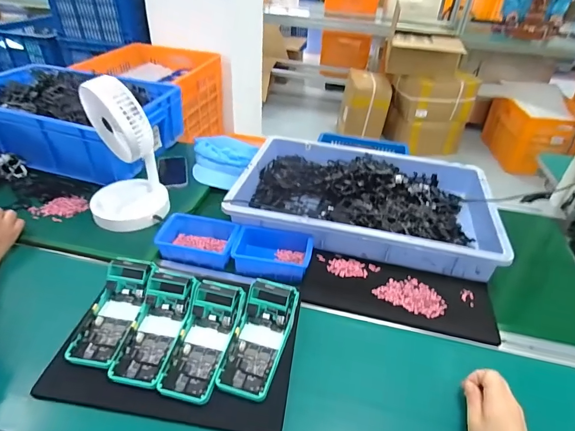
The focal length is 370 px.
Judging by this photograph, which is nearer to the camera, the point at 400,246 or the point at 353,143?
the point at 400,246

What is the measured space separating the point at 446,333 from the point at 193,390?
1.403 feet

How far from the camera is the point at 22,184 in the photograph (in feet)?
2.934

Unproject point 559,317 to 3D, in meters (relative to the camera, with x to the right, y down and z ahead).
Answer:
(0.738, 0.278, 1.017)

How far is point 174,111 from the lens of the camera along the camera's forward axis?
1.042 metres

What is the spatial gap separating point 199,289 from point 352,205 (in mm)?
391

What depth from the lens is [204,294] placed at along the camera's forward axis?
619 mm

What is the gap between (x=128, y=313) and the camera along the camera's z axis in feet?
2.048

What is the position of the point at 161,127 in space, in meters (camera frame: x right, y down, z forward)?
(-0.343, -0.239, 1.024)

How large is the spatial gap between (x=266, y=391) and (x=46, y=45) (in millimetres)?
2288

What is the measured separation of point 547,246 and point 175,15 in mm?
1755

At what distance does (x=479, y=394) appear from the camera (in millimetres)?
501

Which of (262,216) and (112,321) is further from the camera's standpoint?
(262,216)

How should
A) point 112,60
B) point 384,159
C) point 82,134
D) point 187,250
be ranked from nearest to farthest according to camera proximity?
point 187,250, point 82,134, point 384,159, point 112,60

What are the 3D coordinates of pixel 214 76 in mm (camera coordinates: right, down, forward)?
(-325, -620, 1676)

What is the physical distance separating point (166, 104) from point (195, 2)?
1019mm

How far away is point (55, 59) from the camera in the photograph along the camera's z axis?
2.037m

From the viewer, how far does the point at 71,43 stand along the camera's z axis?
1859 millimetres

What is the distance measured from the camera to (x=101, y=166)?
903mm

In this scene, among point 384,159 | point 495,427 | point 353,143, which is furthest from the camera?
point 353,143

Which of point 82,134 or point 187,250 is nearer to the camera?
point 187,250

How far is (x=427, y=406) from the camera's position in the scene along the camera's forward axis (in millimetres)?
744

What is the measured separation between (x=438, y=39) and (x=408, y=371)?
7.621ft
